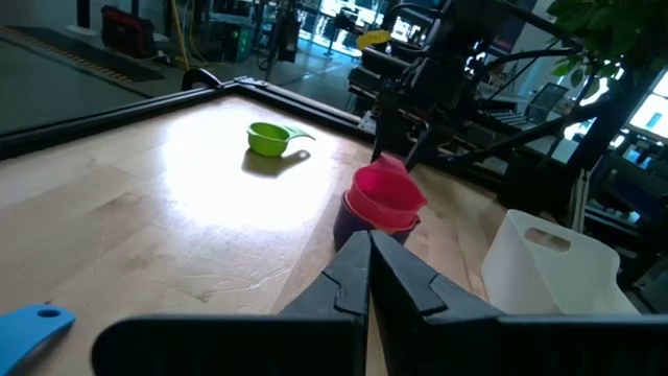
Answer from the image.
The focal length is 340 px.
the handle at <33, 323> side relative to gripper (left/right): Left
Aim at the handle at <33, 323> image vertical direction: Down
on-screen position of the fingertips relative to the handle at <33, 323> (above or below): Above
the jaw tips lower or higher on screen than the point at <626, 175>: Lower
